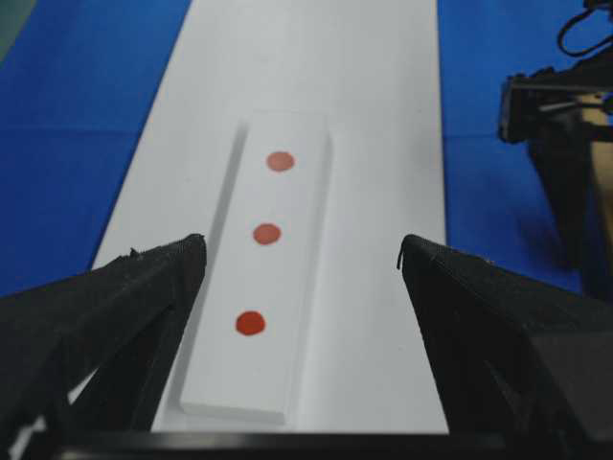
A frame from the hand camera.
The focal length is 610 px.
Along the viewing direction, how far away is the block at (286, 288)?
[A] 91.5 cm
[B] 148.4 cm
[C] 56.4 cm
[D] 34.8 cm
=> [D]
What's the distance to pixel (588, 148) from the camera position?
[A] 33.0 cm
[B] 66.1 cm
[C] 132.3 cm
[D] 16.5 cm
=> [A]
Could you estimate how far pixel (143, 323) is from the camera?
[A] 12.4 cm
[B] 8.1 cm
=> [A]
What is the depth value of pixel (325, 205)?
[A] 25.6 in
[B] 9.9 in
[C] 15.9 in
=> [C]
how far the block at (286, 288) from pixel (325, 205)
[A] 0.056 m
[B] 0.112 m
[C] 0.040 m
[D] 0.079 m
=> [D]
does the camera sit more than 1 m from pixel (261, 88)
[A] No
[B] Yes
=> [A]
